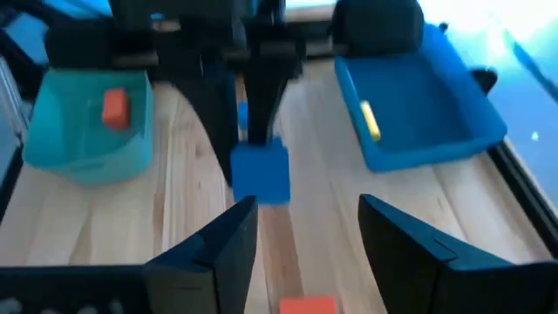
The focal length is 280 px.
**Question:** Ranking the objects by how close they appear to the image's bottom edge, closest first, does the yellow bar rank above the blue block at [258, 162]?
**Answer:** no

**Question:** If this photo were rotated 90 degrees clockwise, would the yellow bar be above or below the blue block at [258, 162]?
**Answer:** below

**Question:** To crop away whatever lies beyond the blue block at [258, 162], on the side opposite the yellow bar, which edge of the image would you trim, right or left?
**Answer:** left

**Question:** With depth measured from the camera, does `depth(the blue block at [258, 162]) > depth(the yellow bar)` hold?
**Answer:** no

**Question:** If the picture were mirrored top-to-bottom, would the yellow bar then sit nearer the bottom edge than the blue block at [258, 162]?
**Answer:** yes

